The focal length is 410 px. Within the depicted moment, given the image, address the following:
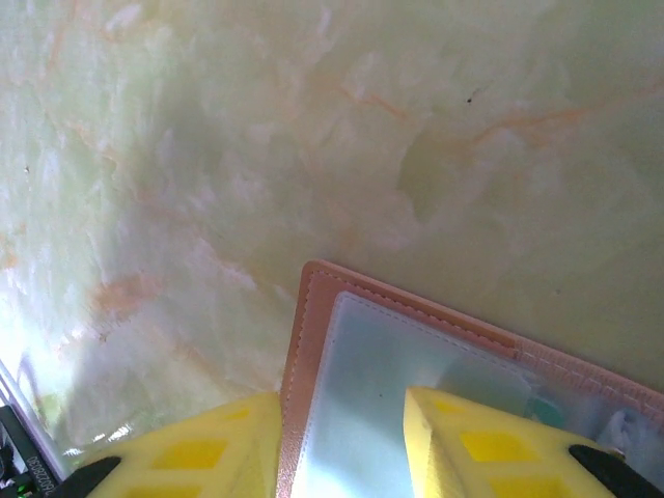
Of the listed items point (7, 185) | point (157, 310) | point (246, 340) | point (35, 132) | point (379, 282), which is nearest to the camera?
point (379, 282)

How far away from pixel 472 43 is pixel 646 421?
3.18 inches

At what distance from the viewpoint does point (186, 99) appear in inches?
5.80

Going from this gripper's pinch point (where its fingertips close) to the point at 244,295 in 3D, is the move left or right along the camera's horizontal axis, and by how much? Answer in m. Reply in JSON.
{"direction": "left", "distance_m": 0.033}

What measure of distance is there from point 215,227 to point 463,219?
8.9 cm

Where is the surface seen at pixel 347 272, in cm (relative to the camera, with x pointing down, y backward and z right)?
(0.6, -11.0, 0.3)

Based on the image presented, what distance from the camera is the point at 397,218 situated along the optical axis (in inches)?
3.95

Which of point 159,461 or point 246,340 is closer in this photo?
point 159,461

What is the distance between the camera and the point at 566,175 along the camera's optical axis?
7.7 cm

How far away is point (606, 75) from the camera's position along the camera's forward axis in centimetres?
7.2

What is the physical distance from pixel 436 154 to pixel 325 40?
0.150ft

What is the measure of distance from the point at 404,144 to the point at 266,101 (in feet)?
0.165

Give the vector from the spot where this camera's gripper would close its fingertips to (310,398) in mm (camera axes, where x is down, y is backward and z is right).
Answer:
(9, -29, -9)

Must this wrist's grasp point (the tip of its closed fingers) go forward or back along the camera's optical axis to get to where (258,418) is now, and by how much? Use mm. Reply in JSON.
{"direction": "back", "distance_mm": 17}

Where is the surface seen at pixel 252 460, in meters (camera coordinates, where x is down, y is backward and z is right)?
(0.035, -0.067, -0.014)

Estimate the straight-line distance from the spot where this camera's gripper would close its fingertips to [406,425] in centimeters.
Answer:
1.5

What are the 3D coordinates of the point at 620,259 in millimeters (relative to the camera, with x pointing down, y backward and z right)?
(2, -73, 52)

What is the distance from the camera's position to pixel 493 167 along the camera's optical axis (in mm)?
85

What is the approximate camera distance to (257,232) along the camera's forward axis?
0.131 m

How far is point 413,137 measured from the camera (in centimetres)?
9.6

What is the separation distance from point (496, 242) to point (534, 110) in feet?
0.090

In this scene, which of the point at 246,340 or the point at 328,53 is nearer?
the point at 328,53

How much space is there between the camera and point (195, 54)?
142 mm

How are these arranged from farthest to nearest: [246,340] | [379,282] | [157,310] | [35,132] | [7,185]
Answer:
[7,185]
[35,132]
[157,310]
[246,340]
[379,282]

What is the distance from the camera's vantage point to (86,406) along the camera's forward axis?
23.5cm

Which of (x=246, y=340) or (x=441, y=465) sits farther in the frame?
(x=246, y=340)

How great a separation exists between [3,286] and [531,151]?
0.384 m
